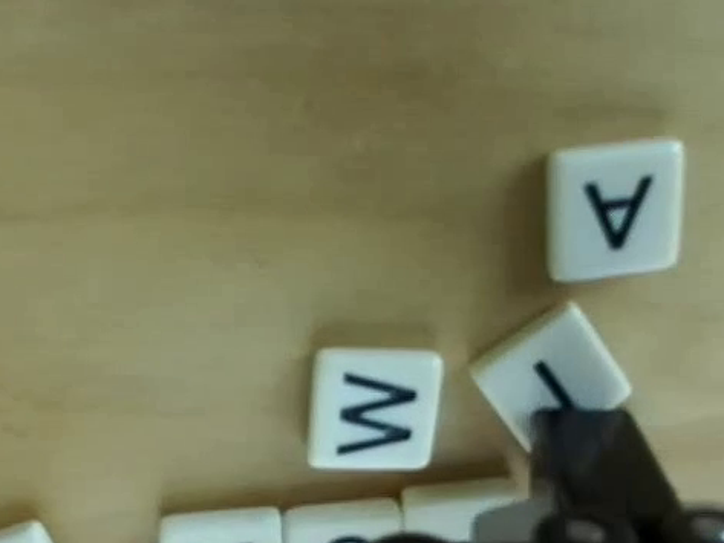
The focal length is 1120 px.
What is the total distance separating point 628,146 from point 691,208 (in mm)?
15

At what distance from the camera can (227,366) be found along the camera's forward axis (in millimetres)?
161

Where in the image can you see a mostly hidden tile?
[458, 505]

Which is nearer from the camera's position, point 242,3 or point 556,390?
point 242,3

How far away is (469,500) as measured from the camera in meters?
0.17

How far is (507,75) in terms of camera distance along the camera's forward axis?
15.0 cm

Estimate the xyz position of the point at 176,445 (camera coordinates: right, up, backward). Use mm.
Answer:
(-27, -26, -165)

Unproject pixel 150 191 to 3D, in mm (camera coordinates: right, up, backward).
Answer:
(-28, 10, -150)

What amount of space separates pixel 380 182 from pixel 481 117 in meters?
0.02

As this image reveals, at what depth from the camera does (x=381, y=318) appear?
0.16 m

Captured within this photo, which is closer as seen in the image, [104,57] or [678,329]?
[104,57]

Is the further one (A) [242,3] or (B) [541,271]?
(B) [541,271]

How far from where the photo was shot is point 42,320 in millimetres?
155

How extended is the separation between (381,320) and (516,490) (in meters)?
0.04

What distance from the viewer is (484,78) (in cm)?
15.0

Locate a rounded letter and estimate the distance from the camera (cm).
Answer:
(331, 528), 17.0 cm

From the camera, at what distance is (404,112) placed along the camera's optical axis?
5.92 inches

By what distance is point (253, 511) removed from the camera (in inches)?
6.69

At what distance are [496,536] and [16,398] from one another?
70 mm

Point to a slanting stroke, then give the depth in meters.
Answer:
[542, 370], 0.165 meters
